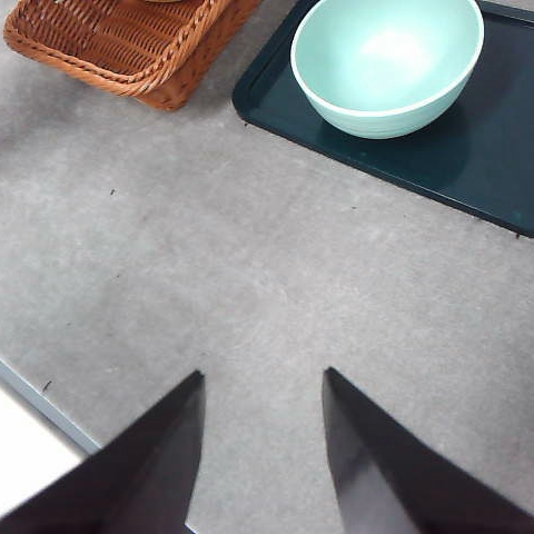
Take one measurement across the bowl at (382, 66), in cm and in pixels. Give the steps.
True size ≈ 11.0 cm
Edge pixels: (293, 69), (473, 69)
Size in the image = 473 - 293 = 180 px
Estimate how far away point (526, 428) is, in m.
0.27
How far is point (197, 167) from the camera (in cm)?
39.8
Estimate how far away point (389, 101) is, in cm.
36.9
